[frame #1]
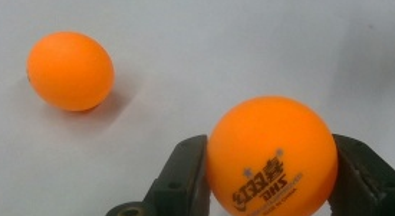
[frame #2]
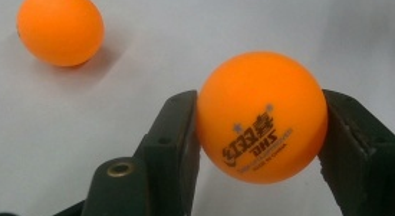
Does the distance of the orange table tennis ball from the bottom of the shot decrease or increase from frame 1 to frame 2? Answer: increase
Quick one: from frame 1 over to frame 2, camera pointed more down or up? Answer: down
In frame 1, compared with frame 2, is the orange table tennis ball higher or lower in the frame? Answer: lower
